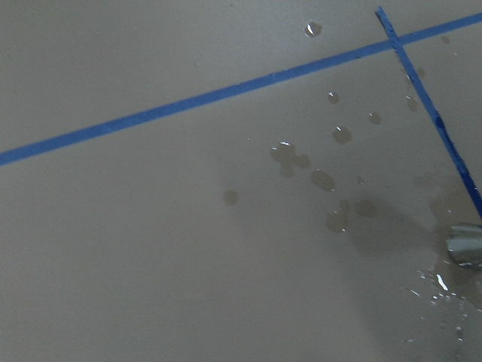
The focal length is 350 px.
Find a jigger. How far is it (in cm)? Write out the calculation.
Location: (467, 246)
Edges: (463, 224), (463, 267)
Size in the image = 267 - 224 = 43 px
Actual size: about 3.7 cm
Depth = focal length * actual size / size in the image = 350 * 3.7 / 43 = 30.1 cm
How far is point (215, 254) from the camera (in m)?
0.27
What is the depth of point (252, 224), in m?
0.28
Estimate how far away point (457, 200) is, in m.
0.32
